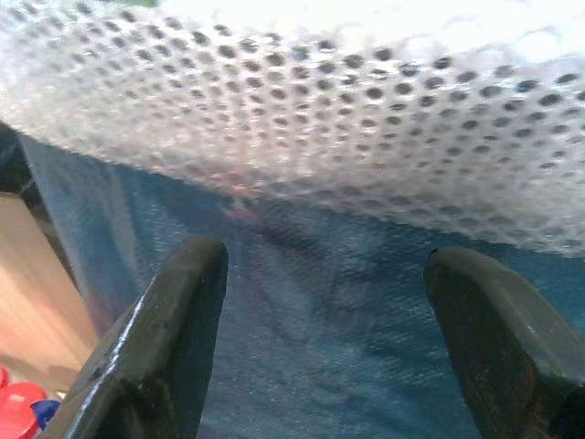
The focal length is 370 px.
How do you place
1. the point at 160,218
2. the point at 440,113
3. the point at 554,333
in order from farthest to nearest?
the point at 160,218
the point at 440,113
the point at 554,333

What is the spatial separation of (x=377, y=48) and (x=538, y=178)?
2.54 inches

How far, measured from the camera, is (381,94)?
4.04 inches

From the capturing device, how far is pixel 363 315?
0.18 metres

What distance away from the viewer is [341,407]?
231mm

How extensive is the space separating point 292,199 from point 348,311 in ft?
0.24

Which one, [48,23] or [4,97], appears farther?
[4,97]

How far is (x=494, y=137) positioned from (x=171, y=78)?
0.325ft

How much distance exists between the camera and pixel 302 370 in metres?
0.22

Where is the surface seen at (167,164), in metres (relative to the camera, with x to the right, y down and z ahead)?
(-0.050, -0.021, 0.146)

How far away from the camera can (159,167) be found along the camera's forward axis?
150mm

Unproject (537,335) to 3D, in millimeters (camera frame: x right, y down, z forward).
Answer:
(40, 19, 61)

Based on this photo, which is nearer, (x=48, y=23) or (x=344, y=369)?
(x=48, y=23)

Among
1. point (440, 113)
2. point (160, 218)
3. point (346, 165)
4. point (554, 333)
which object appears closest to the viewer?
point (554, 333)

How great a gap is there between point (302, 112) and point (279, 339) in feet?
0.46

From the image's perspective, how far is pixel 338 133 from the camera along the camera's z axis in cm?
11.6

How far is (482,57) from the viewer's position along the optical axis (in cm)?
8.8

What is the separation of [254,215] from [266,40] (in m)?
0.08

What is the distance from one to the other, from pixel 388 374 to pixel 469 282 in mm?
148

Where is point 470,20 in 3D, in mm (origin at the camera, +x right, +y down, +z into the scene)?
(39, -44, 83)

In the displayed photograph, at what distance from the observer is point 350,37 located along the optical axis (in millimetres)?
93

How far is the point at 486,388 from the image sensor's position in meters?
0.07

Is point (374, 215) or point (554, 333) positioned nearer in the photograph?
point (554, 333)
